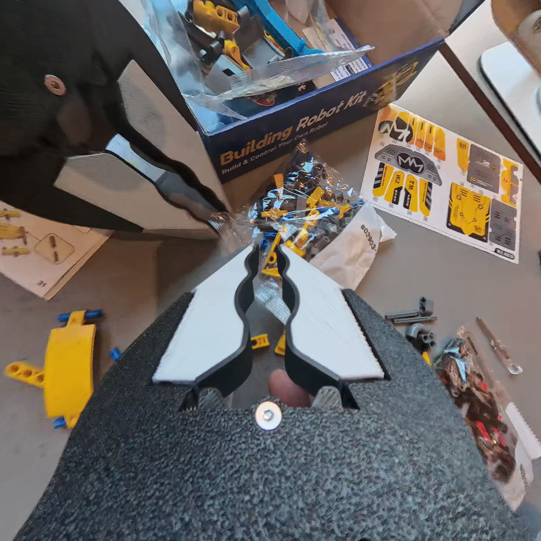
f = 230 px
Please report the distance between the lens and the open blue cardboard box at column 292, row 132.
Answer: About 18.0 centimeters.
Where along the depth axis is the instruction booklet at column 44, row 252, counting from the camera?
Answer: About 15.8 centimeters.
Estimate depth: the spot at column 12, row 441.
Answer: About 13.9 centimeters.
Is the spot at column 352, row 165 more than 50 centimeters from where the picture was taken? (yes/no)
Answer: No.
